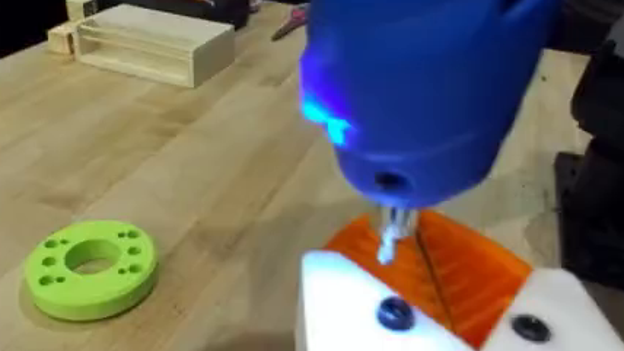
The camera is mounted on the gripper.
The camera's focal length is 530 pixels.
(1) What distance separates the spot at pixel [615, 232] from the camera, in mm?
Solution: 466 millimetres
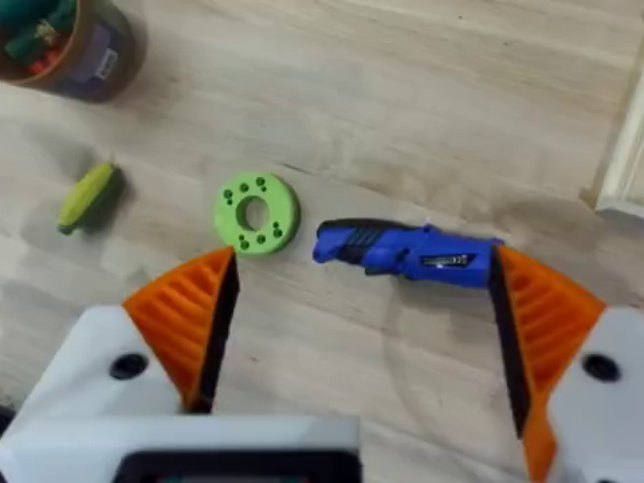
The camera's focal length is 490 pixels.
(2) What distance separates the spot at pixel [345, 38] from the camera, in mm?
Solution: 515 millimetres
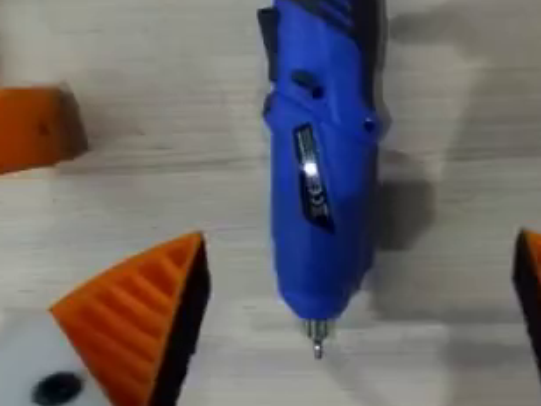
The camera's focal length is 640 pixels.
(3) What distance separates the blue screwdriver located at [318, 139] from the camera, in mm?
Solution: 293 millimetres
